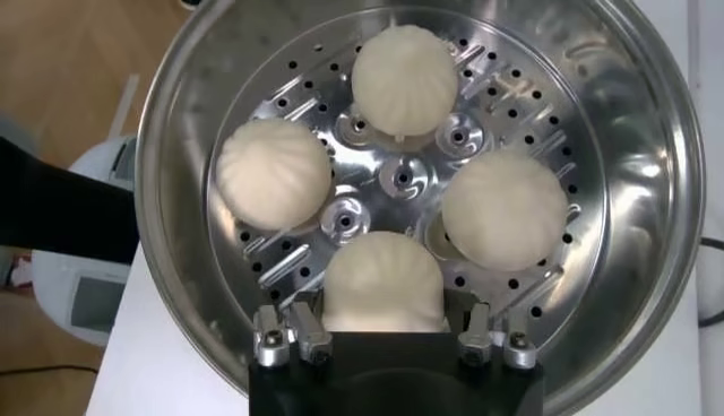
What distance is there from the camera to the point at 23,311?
1162mm

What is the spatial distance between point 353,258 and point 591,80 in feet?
0.644

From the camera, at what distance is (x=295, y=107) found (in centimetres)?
28.2

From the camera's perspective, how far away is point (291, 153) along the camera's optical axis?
22.5 centimetres

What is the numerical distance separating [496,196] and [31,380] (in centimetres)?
150.8

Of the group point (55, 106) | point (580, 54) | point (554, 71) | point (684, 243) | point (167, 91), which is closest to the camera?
point (684, 243)

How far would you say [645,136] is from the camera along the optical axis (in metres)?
0.201

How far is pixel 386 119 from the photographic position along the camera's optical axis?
24.8 cm

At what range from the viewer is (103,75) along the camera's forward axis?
53.66 inches

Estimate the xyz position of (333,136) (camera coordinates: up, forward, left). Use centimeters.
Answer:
(5.4, 27.5, 2.5)

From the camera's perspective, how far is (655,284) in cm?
17.1

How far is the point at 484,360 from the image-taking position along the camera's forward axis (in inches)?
5.52

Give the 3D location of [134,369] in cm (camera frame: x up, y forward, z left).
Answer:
(-16.7, 38.3, 24.3)

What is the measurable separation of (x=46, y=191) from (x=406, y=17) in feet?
2.406

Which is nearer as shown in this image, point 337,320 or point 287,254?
point 337,320

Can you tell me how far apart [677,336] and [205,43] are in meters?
0.487

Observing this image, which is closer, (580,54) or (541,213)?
(541,213)

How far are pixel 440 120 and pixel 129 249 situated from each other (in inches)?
33.72

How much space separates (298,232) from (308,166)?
0.054m

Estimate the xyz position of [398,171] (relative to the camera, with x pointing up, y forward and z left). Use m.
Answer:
(0.027, 0.265, -0.023)

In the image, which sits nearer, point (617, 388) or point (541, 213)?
point (541, 213)

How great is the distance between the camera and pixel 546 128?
0.862 ft

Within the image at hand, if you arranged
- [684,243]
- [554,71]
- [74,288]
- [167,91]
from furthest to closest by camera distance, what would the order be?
[74,288] → [554,71] → [167,91] → [684,243]
